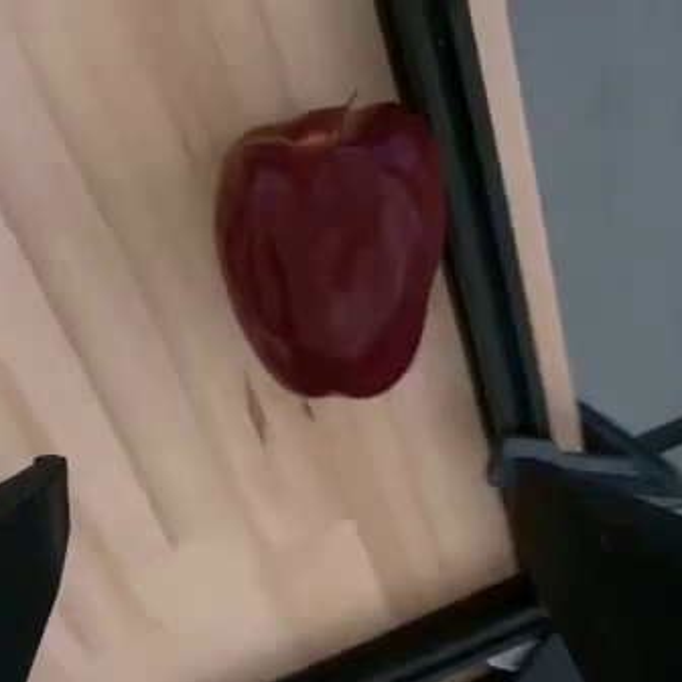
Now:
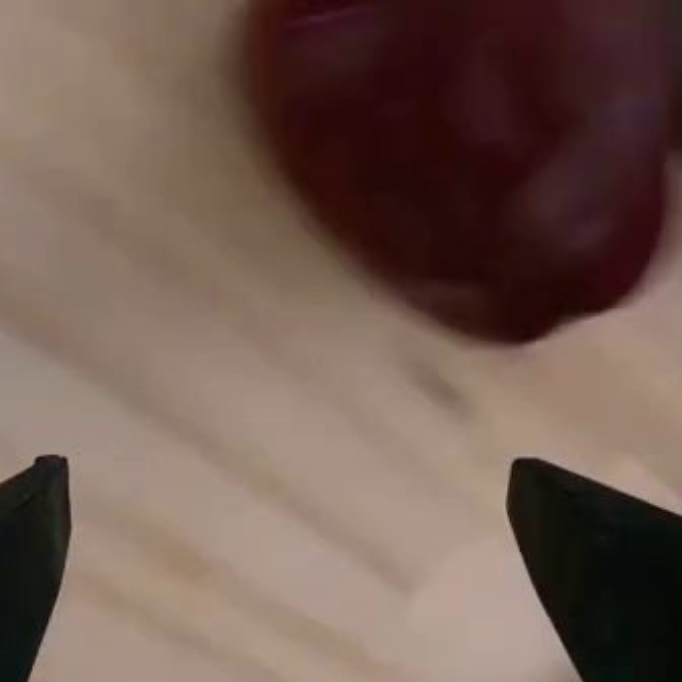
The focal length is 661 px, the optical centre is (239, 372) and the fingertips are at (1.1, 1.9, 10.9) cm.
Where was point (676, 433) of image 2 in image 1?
[386, 518]
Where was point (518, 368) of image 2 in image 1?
[306, 423]
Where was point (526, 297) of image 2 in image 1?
[313, 366]
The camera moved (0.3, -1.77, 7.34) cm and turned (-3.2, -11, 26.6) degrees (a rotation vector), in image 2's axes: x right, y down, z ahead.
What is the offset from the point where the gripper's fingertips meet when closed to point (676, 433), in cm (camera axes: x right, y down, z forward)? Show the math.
Same point in image 1: (386, 518)
Lens distortion: small
With the camera's turn undone = (386, 518) rotated by (3.2, 11, -26.6) degrees = (567, 374)
Parallax in x = 567 - 676 = -109 px
Pixels from centre = 567 - 239 = 328 px
Depth = (focal length * move right - pixels from centre * move ahead) / parallax = (661 * 0.3 - 328 * 7.34) / (-109) = (198.3 - 2407.52) / (-109) = -2209.22 / (-109) = 20.3 cm
Right of the camera ≈ 13.6 cm
Down from the camera ≈ 1.9 cm
From the fingertips = (right, down, depth) - fingertips = (13.6, 1.9, 20.3) - (1.1, 1.9, 10.9) = (12.5, 0.0, 9.4) cm
Would closing now pinch that exact spot? no
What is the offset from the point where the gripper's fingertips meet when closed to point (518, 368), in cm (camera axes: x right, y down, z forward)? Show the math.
Same point in image 1: (306, 423)
Lens distortion: small
With the camera's turn undone = (306, 423) rotated by (3.2, 11, -26.6) degrees = (442, 322)
Parallax in x = 442 - 518 = -76 px
Pixels from centre = 442 - 239 = 203 px
Depth = (focal length * move right - pixels from centre * move ahead) / parallax = (661 * 0.3 - 203 * 7.34) / (-76) = (198.3 - 1490.02) / (-76) = -1291.72 / (-76) = 17.0 cm
Right of the camera = (x - centre x) * depth / focal length = (518 - 239) * 17.0 / 661 = 7.2 cm
Down from the camera = (y - centre y) * depth / focal length = (368 - 372) * 17.0 / 661 = -0.1 cm
From the fingertips = (right, down, depth) - fingertips = (7.2, -0.1, 17.0) - (1.1, 1.9, 10.9) = (6.1, -2.0, 6.1) cm
Would closing now pinch that exact spot? no
